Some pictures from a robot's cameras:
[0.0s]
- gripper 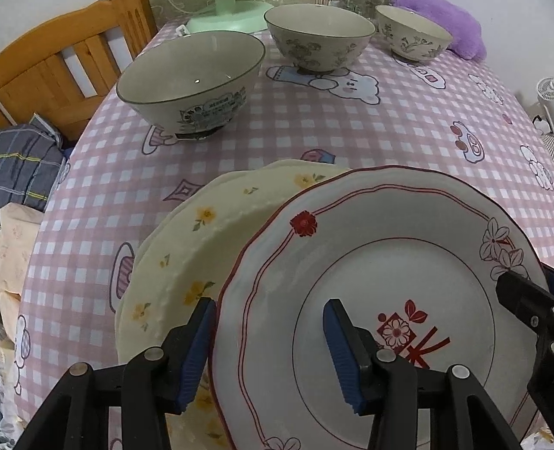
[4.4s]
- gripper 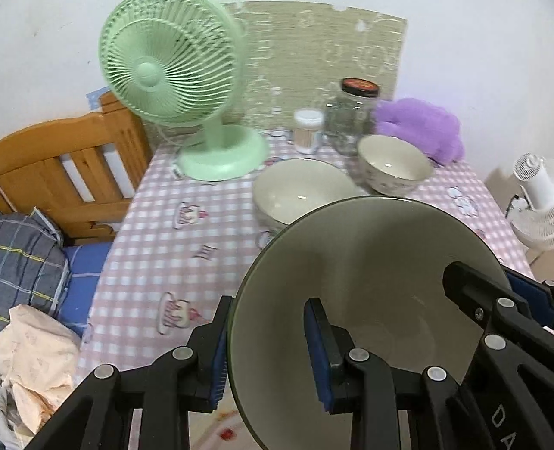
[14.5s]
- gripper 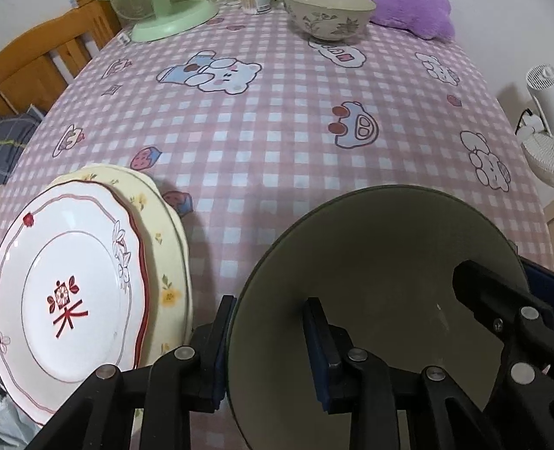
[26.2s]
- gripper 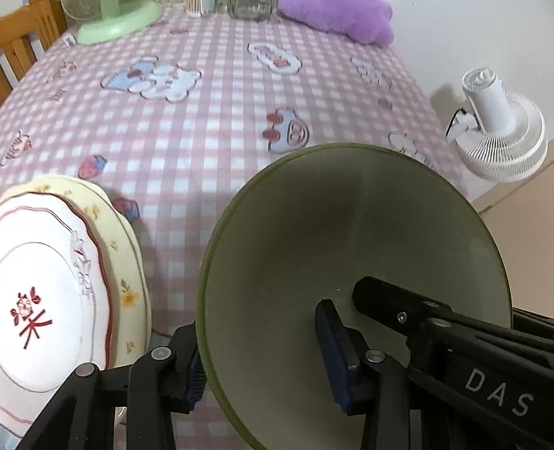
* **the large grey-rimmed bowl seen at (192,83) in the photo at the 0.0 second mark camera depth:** 0.22 m
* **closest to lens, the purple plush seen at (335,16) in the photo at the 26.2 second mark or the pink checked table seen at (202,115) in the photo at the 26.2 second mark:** the pink checked table
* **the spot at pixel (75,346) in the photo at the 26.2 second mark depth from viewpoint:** 0.12 m
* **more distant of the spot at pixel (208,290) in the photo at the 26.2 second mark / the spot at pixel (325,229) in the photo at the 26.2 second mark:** the spot at pixel (325,229) in the photo at the 26.2 second mark
